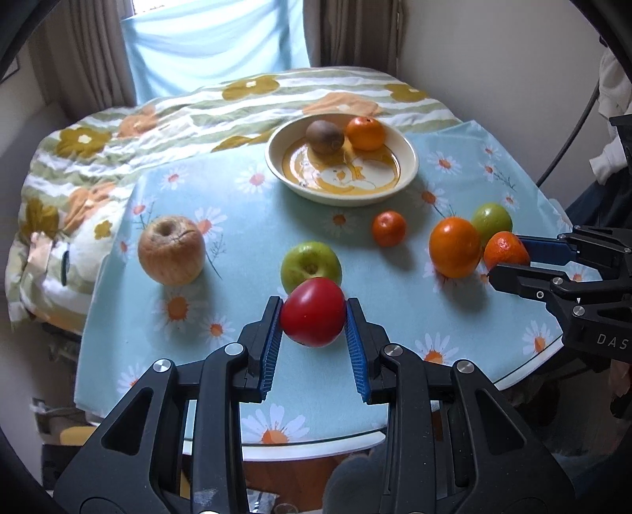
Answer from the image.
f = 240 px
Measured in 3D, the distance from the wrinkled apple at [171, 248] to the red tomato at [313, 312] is 14.9 centimetres.
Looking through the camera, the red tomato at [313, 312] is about 10.2 centimetres away.
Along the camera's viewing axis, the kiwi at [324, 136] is 30.5 centimetres out.
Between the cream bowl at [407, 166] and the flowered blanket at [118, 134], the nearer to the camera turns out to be the cream bowl.
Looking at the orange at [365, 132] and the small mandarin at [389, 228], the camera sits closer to the small mandarin.
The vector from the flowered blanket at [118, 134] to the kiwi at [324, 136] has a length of 112.5 centimetres.
